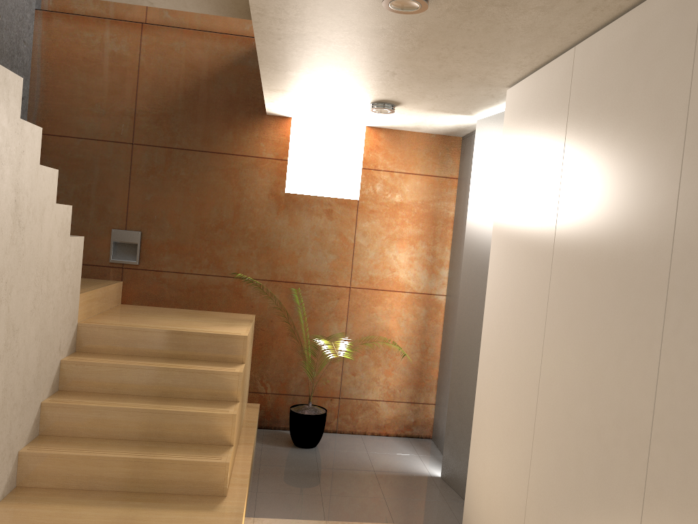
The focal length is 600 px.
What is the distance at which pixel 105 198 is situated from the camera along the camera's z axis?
4.71m

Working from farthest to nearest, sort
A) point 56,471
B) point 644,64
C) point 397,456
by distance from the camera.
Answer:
point 397,456
point 56,471
point 644,64

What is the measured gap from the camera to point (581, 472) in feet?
7.25

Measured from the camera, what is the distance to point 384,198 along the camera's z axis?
4.94 m

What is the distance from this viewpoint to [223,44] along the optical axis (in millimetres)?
4743

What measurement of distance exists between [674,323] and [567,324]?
0.66 metres

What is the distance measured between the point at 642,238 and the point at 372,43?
5.04ft

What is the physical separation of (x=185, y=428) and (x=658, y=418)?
2452mm

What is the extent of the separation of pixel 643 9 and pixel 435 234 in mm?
2997

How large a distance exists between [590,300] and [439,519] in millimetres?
1957

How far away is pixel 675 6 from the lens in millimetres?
1901

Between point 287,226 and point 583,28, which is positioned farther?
point 287,226

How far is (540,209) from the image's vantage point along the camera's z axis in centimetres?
277

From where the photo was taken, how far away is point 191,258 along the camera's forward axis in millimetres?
4798

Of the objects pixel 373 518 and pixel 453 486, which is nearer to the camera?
pixel 373 518

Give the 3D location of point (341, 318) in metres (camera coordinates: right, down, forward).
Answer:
(-0.06, 0.46, 4.95)

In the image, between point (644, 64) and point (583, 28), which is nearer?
point (644, 64)

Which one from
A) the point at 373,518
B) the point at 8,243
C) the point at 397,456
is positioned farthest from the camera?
the point at 397,456

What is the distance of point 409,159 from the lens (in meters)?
4.94

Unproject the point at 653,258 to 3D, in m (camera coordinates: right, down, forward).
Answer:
(0.95, -0.01, 1.90)

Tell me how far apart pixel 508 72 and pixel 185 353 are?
2.53 m

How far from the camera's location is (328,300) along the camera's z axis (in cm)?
493

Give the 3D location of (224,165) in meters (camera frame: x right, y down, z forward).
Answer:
(-0.99, -0.76, 4.79)
